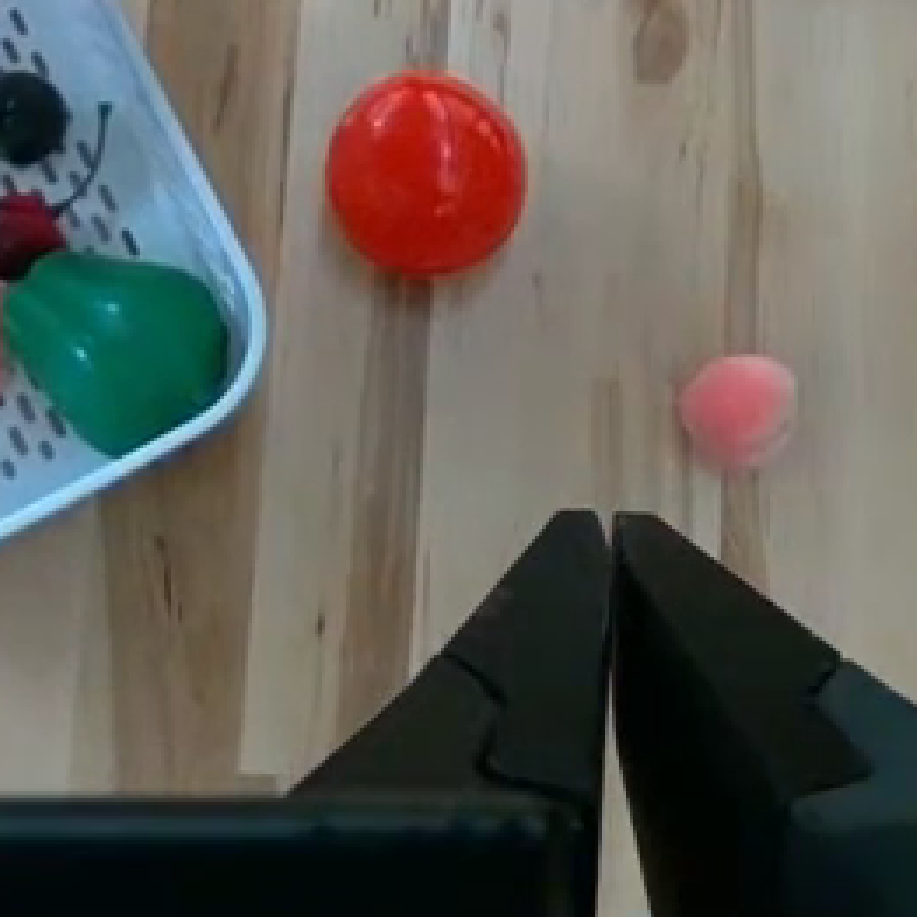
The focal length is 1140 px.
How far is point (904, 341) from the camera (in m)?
0.349
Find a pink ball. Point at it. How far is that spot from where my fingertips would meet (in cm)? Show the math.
Where the fingertips would meet: pixel (627, 573), depth ≈ 11.0 cm
Pink ball: pixel (736, 400), depth ≈ 31.5 cm
Forward = object depth - fingertip depth = 31.5 - 11.0 = 20.5 cm
Right of the fingertips ≈ 4.9 cm
Down from the fingertips ≈ -1.2 cm
Distance = sqrt(forward^2 + right^2 + down^2) = sqrt(20.5^2 + 4.9^2 + (-1.2)^2) = 21.1 cm
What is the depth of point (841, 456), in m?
0.341
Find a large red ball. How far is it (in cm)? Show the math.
Position in the image: (425, 148)
Edges: (427, 75), (427, 274)
Size in pixels = 274 - 75 = 199 px
Actual size ≈ 5.3 cm
Depth = focal length * actual size / size in pixels = 1140 * 5.3 / 199 = 30.4 cm
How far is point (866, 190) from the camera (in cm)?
35.5
